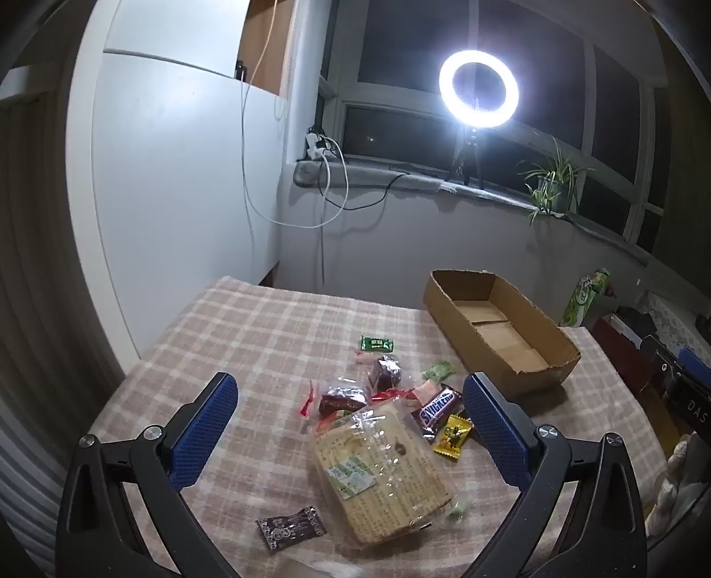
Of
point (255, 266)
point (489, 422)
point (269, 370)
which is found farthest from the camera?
point (255, 266)

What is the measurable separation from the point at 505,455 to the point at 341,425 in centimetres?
16.3

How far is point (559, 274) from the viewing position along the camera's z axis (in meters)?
0.775

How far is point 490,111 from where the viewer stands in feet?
2.031

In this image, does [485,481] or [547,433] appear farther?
[485,481]

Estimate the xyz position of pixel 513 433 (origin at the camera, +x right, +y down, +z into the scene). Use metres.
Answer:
(0.048, 0.041, 0.063)

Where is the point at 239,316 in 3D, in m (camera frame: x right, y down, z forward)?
(-0.167, 0.031, 0.389)

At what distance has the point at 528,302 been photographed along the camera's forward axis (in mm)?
405

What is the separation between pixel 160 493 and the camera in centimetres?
3.8

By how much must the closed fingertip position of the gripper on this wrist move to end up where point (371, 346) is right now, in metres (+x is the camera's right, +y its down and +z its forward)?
(0.028, 0.032, 0.233)

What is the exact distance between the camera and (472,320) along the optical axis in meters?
0.442

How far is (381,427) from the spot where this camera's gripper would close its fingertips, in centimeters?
10.4

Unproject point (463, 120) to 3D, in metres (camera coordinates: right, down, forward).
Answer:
(0.344, -0.535, 0.656)

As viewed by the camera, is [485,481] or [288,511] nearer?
[288,511]

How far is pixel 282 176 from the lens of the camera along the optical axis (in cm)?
73.4

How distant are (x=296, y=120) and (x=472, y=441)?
888 millimetres

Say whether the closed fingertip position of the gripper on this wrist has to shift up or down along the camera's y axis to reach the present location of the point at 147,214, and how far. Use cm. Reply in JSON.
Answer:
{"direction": "up", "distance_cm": 14.1}

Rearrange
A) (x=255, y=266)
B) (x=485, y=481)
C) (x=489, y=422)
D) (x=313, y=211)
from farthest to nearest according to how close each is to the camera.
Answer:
(x=313, y=211) → (x=255, y=266) → (x=485, y=481) → (x=489, y=422)

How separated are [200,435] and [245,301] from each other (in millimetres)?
376

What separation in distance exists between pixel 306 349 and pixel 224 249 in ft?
0.979

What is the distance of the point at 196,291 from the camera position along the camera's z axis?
42.8cm

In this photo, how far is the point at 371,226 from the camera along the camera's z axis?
0.790 metres

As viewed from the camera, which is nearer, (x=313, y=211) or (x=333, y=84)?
(x=313, y=211)

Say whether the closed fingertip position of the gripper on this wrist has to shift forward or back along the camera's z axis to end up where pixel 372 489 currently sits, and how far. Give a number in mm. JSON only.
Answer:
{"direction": "forward", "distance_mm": 33}

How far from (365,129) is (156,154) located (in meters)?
1.314

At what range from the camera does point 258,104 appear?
475 mm

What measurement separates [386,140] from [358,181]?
0.816 meters
